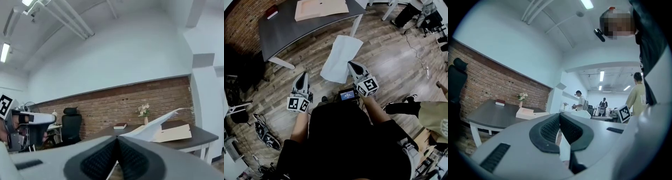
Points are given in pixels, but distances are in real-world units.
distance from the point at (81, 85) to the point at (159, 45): 5.3 feet
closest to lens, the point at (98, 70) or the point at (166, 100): the point at (166, 100)
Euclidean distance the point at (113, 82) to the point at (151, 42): 3.1 feet
